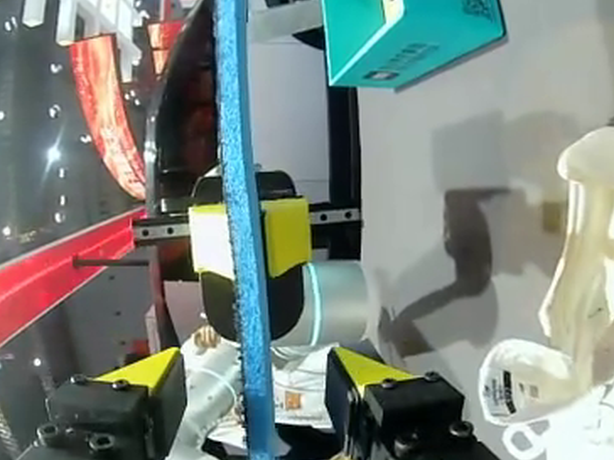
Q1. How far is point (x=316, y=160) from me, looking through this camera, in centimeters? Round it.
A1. Close to 267 cm.

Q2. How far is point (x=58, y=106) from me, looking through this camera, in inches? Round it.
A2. Somewhere near 193 in.

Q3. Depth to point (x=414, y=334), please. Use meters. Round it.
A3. I'd estimate 0.66 m.

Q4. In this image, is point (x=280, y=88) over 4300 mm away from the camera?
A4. No

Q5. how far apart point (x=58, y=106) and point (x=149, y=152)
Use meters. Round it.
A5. Somewhere around 4.31 m.

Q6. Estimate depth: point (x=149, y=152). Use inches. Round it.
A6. Somewhere near 96 in.

